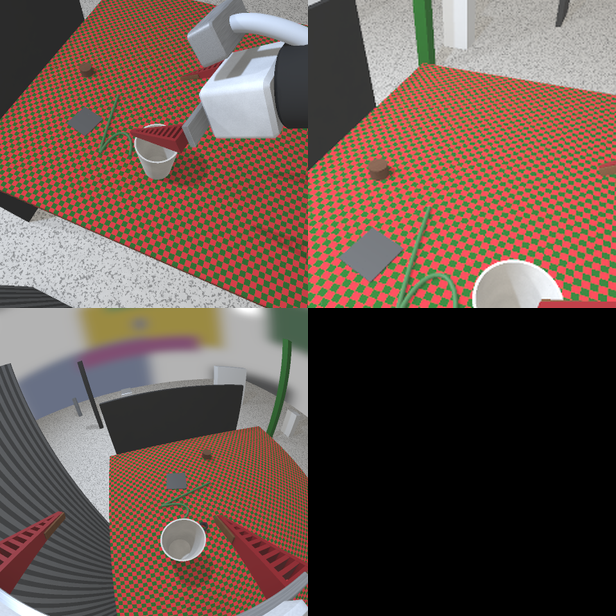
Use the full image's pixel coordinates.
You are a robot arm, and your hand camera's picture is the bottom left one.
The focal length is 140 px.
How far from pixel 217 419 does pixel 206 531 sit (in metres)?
0.723

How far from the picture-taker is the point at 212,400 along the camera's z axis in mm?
749

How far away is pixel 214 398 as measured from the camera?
739 millimetres

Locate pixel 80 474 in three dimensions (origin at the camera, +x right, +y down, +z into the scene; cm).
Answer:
(-91.4, 16.6, 164.1)

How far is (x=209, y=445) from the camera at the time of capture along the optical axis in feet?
1.981

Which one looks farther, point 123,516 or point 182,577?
point 123,516

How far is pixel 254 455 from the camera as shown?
0.526 meters

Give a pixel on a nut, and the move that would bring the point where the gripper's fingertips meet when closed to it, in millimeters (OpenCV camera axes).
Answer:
(205, 525), offset (152, 133, 267)

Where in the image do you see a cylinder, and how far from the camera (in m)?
(206, 454), 0.532 m

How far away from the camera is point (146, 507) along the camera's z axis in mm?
428

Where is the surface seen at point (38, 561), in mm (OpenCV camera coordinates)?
(-350, 316, 270)

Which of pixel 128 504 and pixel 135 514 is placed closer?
pixel 135 514

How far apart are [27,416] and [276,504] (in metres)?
0.946

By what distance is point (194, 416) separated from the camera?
803 millimetres

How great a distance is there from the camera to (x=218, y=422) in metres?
0.860

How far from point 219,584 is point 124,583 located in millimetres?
234

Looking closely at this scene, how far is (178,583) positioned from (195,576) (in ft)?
0.142

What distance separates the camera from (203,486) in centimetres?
45.8

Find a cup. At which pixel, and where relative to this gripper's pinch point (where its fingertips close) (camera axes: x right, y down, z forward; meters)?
(183, 539), offset (0.089, 0.164, 0.249)

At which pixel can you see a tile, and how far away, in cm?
[175, 481], 48.4 cm

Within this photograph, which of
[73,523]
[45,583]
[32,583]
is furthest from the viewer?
[73,523]
